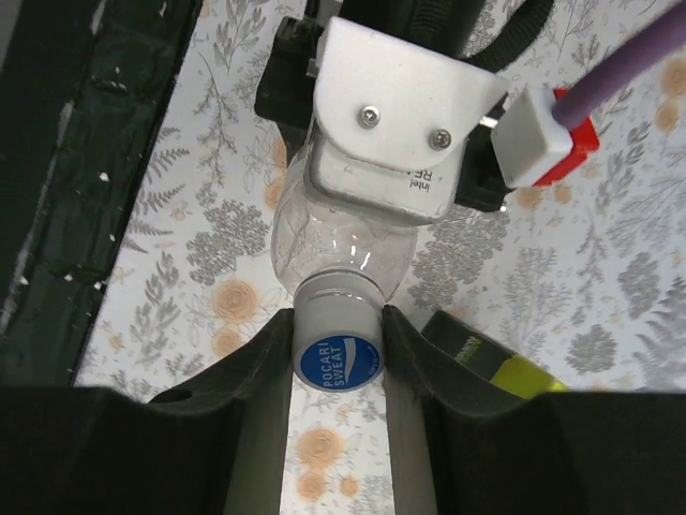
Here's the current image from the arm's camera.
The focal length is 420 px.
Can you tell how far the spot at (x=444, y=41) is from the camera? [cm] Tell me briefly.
I'd say 16.1 cm.
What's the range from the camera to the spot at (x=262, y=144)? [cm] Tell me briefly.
Close to 37.6 cm.
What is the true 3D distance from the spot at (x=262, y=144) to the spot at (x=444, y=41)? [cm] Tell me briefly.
Looks like 24.3 cm.
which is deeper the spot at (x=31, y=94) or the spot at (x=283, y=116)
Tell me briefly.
The spot at (x=31, y=94), I'd say.
